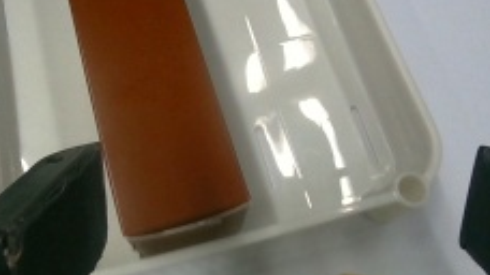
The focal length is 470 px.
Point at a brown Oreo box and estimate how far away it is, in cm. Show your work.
Pixel: (177, 179)
Endpoints: (86, 77), (198, 48)
Size in the image = √((198 − 86)² + (77 − 48)²) = 116 px
Actual size ≈ 4.6 cm
Distance = focal length × actual size ÷ size in the image = 470 × 4.6 ÷ 116 = 18.6 cm
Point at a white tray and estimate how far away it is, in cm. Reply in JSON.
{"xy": [332, 127], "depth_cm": 25.0}
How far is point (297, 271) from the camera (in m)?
0.227
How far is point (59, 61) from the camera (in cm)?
24.8
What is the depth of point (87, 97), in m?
0.243
